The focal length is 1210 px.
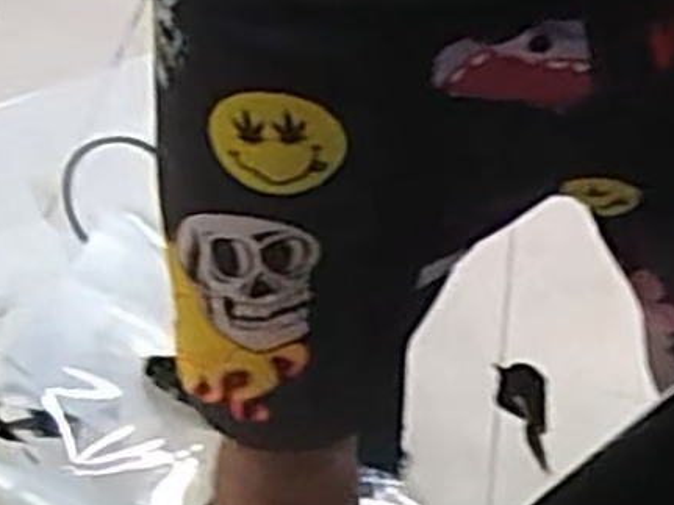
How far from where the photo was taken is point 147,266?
1464 millimetres

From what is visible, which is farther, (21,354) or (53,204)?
(53,204)

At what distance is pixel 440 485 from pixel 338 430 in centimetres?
62.0

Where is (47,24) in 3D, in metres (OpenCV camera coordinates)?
(-0.445, -0.352, 1.836)

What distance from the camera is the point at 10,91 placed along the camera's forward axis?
174.0 cm

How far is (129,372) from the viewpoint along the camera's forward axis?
1.37 m

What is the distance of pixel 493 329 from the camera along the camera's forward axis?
1462 mm

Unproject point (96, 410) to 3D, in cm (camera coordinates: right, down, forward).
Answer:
(-27.2, 17.9, 135.1)

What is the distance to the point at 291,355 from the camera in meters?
0.64

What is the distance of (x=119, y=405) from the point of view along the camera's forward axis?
1.35m

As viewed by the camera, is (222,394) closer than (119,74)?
Yes

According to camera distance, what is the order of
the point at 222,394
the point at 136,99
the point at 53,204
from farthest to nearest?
the point at 136,99
the point at 53,204
the point at 222,394

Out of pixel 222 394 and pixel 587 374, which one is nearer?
pixel 222 394

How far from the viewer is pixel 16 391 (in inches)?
52.93

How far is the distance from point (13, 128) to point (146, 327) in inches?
17.43

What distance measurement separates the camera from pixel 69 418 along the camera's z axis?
4.414 ft

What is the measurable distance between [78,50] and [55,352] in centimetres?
59.8

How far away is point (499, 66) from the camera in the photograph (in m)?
0.51

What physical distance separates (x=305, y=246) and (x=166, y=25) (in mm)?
125

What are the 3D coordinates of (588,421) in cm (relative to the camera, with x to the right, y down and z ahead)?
(28.5, 19.2, 139.0)

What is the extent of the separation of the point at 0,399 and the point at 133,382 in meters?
0.15

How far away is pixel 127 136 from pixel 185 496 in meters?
0.57

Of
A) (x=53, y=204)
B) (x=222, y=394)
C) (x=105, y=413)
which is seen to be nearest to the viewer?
(x=222, y=394)
